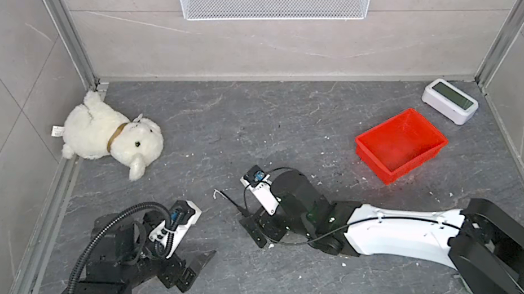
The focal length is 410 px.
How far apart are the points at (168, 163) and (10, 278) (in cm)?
41.6
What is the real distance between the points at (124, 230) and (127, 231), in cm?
0.5
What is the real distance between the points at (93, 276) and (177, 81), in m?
0.729
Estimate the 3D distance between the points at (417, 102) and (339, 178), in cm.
35.8
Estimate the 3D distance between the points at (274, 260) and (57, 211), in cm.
53.5
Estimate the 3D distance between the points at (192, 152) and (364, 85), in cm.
54.5
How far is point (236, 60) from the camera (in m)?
1.231
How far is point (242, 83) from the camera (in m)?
1.233
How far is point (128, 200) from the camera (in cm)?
98.0
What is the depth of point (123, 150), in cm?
99.2
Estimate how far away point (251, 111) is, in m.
1.159
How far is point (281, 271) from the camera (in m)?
0.873
